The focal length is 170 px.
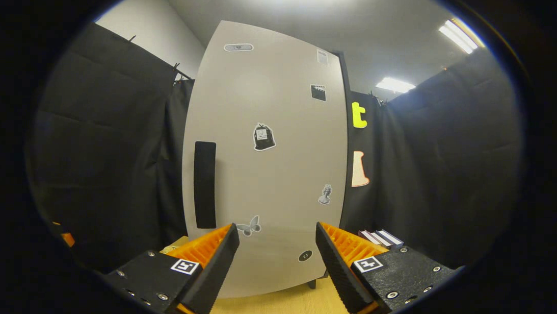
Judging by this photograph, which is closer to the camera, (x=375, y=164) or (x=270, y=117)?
(x=270, y=117)

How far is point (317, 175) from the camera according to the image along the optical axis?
0.319 metres

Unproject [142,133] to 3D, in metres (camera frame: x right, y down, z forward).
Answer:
(-0.832, -0.159, 0.725)

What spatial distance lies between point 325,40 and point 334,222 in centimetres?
252.7

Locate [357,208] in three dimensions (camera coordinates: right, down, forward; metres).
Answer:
(0.511, 0.374, 0.912)

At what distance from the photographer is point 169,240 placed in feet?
2.457

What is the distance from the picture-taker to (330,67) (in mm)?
349

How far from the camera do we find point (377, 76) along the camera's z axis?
2.256m

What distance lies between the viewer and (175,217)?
789mm

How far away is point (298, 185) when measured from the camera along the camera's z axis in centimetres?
30.1

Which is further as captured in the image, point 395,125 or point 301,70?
point 395,125

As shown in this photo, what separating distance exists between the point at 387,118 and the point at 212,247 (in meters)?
1.402

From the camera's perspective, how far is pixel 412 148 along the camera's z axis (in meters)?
0.788

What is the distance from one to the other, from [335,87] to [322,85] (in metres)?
0.043

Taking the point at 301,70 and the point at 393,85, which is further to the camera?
the point at 393,85

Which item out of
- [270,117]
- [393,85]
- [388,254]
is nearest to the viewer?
[388,254]

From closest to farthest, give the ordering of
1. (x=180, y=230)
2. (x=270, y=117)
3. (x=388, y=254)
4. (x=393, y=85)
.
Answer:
(x=388, y=254), (x=270, y=117), (x=180, y=230), (x=393, y=85)

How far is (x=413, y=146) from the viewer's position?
0.775 meters

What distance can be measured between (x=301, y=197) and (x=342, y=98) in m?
0.283

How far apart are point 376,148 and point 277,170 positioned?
41.25 inches

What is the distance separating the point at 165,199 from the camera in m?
0.782

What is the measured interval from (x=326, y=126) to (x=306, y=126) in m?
0.054

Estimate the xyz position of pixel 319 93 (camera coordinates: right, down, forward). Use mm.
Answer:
(93, -160, 328)
